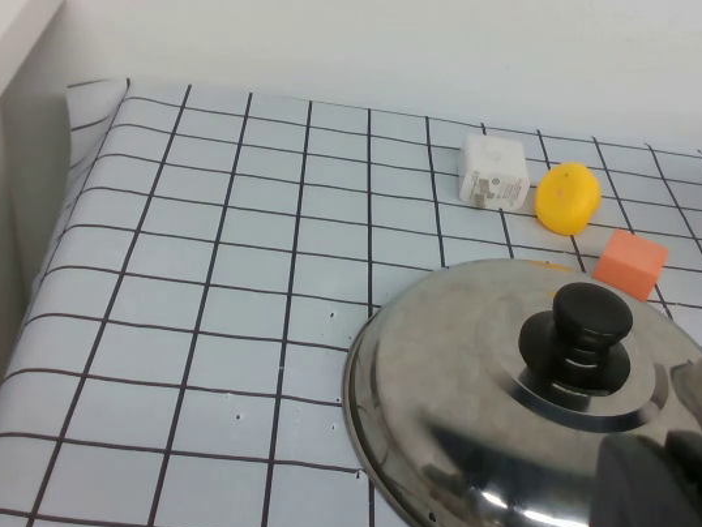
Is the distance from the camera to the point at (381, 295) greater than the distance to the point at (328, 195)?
no
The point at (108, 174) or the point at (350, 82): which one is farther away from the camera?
the point at (350, 82)
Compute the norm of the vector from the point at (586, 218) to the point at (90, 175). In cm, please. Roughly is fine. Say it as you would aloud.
thirty-four centimetres
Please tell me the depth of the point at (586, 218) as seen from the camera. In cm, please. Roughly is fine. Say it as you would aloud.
fifty-five centimetres
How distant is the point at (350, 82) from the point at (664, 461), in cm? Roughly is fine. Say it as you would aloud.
fifty-nine centimetres
